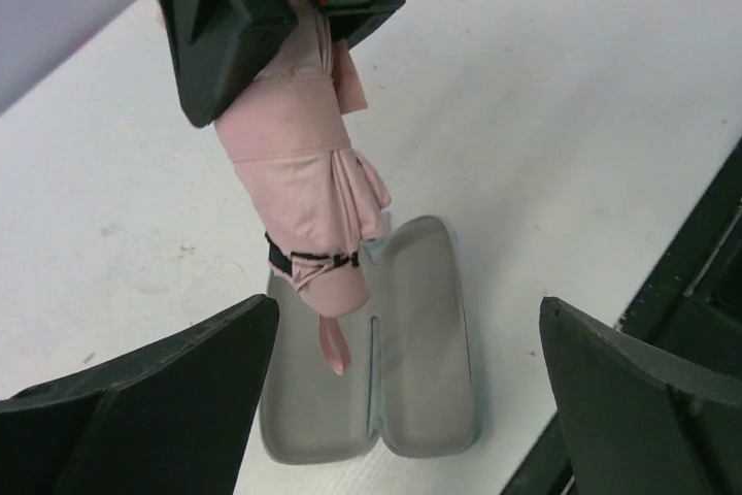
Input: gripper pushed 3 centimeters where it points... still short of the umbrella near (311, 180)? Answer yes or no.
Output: yes
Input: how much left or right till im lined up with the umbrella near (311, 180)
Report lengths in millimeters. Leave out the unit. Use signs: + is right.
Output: -40
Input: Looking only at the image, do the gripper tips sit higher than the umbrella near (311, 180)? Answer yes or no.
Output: no
